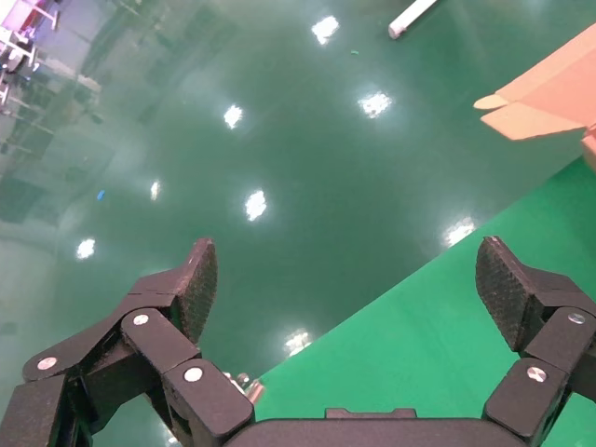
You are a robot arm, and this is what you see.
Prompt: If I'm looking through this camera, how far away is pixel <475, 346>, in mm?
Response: 362 millimetres.

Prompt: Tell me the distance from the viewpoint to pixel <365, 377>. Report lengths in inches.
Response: 16.7 inches.

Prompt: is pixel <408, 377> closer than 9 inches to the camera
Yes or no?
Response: No.

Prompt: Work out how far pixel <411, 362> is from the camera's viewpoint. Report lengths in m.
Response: 0.396 metres.

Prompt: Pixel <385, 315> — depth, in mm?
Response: 430 millimetres.

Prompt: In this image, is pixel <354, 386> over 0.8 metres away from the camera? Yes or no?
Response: No.

